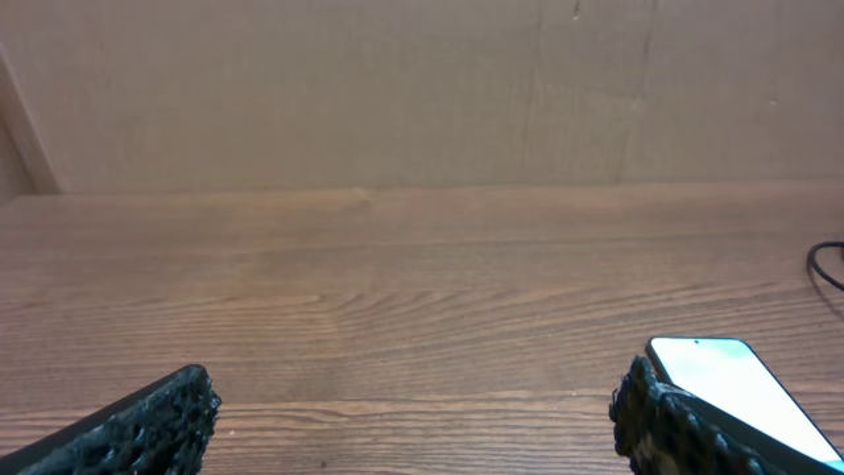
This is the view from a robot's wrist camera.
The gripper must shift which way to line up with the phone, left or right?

To line up with the phone, the gripper must shift right.

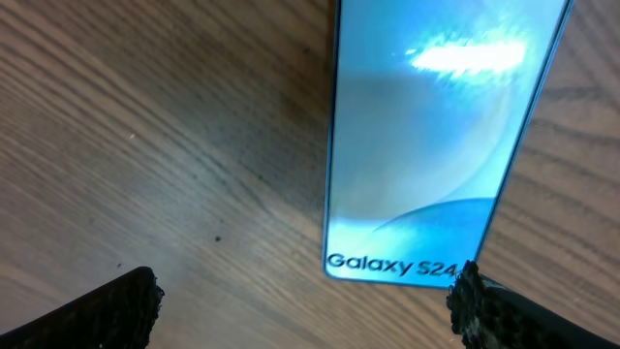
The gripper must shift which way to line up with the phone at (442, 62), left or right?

To line up with the phone, the gripper must shift right.

